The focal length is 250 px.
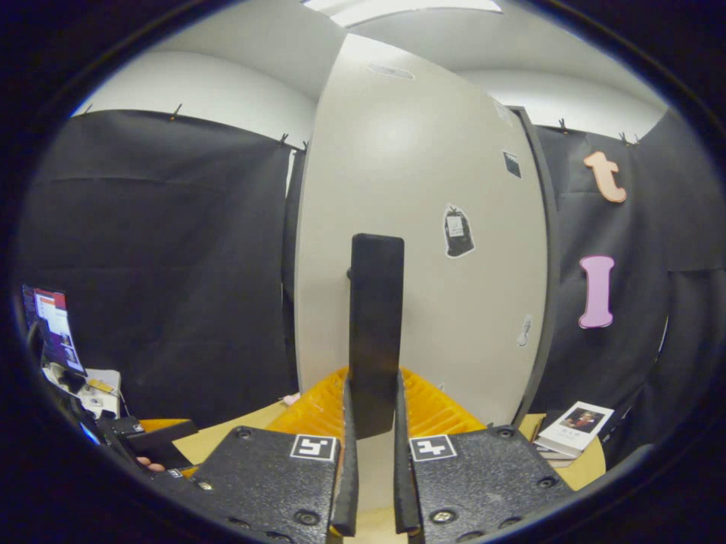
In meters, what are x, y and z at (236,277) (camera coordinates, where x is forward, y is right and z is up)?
(1.054, -0.603, -0.027)

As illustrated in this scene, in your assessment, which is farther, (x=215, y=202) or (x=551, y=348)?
(x=215, y=202)

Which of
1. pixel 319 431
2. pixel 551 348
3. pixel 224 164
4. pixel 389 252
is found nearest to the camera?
pixel 319 431

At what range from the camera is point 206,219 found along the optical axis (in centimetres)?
94.2

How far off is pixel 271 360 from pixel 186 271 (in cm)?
57.7

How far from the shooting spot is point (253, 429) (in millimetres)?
64

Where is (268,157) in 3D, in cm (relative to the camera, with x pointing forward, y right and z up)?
(118.0, -54.1, 73.9)

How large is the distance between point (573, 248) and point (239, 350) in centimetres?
151.5

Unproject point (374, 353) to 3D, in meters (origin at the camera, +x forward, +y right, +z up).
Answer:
(0.121, 0.006, -0.048)

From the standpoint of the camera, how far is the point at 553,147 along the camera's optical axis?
78.7cm

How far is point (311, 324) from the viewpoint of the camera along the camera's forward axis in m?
0.13

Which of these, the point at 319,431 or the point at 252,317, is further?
the point at 252,317

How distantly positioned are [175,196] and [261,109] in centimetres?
88.2

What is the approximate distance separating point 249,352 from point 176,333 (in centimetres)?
35.0

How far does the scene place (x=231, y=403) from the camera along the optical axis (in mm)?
792

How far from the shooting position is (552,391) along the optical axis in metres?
0.68

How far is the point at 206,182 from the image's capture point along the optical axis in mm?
898

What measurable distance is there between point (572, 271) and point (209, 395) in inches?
62.85

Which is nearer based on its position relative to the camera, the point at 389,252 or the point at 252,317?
the point at 389,252

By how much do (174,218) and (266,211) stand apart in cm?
50.3

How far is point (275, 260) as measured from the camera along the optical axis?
3.773ft

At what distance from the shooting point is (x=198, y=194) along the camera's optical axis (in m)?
0.88

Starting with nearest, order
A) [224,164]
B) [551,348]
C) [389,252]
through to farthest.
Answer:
[389,252] → [551,348] → [224,164]
